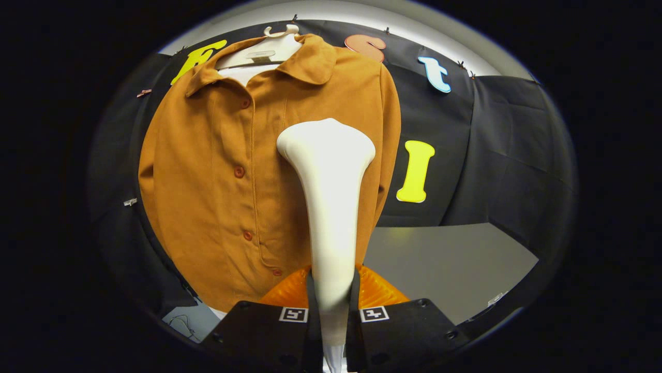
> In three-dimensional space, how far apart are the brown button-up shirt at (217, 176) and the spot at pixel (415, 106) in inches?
Approx. 29.2 in
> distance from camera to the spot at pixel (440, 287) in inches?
Approx. 7.0 in
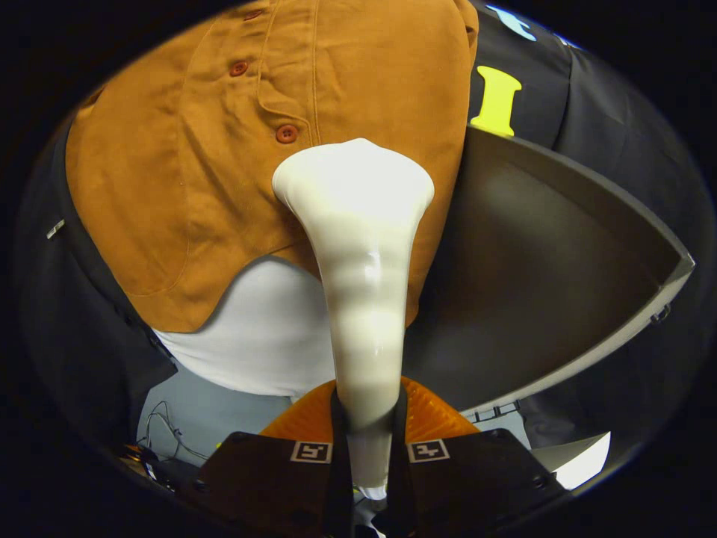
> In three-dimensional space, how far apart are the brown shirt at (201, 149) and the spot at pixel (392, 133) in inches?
Approx. 5.4 in
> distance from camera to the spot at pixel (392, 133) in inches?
Approx. 5.5 in
